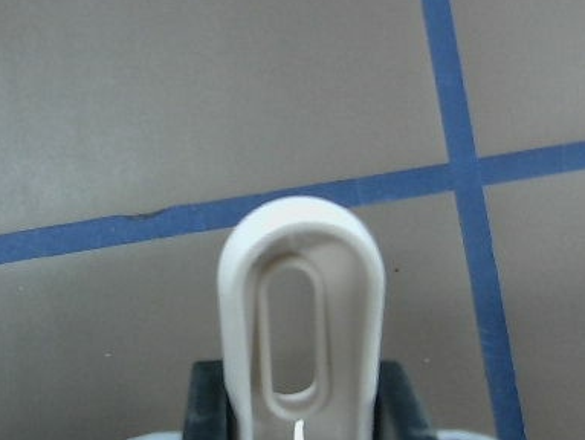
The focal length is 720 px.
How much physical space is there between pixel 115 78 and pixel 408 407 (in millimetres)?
158

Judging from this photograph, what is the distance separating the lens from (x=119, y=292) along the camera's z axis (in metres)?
0.238

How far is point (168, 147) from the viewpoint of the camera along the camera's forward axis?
24.1 cm

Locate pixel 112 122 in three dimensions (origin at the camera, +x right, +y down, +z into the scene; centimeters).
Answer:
(-6.1, -3.3, 24.0)

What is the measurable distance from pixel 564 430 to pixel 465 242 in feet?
0.238

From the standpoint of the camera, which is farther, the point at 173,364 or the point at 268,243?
the point at 173,364

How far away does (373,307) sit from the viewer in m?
0.140

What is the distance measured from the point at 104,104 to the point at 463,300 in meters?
0.139

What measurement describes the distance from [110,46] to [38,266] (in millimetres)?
79

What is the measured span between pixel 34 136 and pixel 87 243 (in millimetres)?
41

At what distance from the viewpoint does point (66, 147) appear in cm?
23.8

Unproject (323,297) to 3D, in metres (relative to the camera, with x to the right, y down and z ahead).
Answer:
(0.006, 0.016, 0.149)

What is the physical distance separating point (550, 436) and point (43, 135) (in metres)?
0.201

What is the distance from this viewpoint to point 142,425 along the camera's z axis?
0.238 metres

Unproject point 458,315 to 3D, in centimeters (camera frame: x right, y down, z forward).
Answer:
(5.7, 3.3, 24.7)

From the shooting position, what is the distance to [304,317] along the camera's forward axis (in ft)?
0.786

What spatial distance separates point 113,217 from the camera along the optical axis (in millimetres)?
239

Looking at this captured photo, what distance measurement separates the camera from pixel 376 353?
14.4 cm

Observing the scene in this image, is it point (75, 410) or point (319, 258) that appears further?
point (75, 410)

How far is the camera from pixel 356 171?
24.6 cm

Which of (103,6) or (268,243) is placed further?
(103,6)
